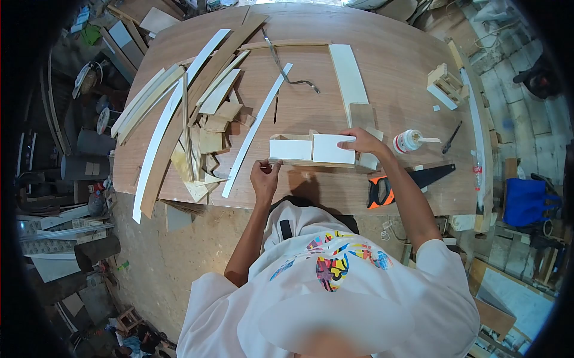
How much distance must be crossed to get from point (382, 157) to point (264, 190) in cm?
31.6

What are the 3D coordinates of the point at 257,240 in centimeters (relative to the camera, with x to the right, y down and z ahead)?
(-10.0, 13.9, 44.3)

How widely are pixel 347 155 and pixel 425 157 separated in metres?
0.482

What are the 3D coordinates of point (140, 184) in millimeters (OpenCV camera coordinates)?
(-802, -6, 688)

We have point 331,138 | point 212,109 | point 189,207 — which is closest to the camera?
point 331,138

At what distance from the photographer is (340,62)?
664mm

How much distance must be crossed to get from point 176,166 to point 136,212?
1.298ft

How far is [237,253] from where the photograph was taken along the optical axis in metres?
0.408

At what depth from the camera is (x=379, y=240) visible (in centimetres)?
147.3

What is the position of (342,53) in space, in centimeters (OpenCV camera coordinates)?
(20.8, -60.6, 66.4)

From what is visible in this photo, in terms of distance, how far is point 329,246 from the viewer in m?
0.355

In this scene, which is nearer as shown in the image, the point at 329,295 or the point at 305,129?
the point at 329,295

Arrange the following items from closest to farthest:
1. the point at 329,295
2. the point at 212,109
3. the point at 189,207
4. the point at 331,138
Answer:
the point at 329,295, the point at 331,138, the point at 212,109, the point at 189,207

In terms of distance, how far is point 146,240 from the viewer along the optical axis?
1462 mm

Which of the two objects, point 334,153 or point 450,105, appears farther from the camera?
point 450,105

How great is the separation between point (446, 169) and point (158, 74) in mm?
1574

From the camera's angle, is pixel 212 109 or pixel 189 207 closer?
pixel 212 109

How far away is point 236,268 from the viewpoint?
0.389m

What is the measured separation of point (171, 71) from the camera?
2.133ft

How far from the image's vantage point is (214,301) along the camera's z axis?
23.9cm

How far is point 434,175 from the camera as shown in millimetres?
675

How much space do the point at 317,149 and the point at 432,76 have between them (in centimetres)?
78.1

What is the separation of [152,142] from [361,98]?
983 millimetres
